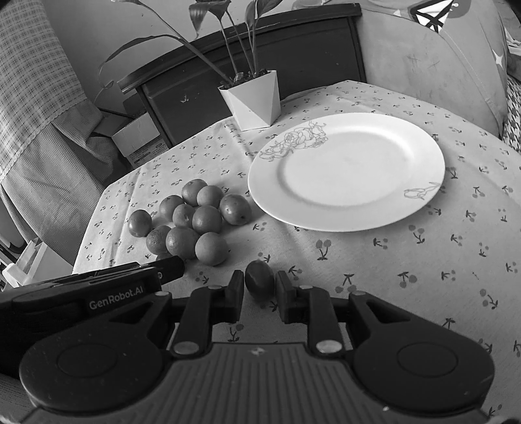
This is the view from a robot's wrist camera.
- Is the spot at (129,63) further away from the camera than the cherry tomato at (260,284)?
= Yes.
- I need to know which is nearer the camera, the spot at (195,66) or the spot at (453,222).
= spot at (453,222)
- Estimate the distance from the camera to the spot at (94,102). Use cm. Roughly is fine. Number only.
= 64
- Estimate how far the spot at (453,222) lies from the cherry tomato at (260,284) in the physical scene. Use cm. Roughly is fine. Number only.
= 16
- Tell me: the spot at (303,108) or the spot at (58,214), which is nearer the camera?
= spot at (303,108)
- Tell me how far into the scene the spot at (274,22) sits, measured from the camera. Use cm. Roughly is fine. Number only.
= 32
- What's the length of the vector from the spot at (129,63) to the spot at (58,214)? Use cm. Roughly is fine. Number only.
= 53
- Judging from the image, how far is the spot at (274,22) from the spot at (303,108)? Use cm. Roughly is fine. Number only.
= 17
